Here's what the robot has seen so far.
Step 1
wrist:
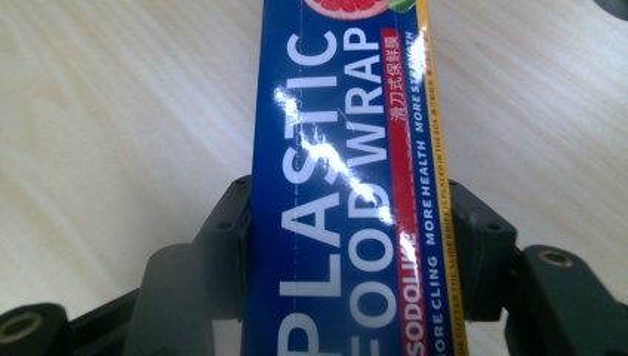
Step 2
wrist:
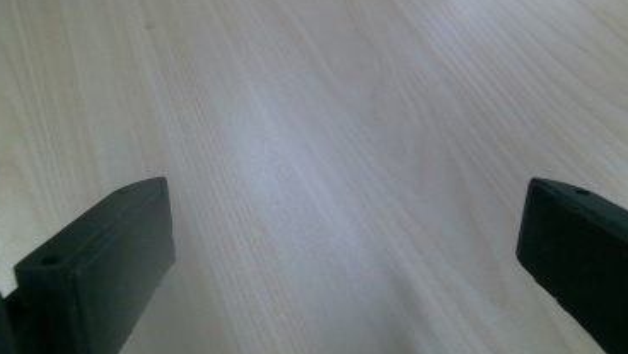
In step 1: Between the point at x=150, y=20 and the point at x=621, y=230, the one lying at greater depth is the point at x=150, y=20.
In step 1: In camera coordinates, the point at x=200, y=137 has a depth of 141 millimetres.
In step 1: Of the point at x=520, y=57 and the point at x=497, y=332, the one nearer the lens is the point at x=497, y=332.
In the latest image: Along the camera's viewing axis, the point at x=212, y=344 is 136 millimetres out.
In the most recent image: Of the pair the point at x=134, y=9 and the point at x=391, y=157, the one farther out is the point at x=134, y=9.
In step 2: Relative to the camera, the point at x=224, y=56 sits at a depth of 197 millimetres.
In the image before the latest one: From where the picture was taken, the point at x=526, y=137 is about 146 millimetres away.
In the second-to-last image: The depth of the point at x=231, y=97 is 147 millimetres.
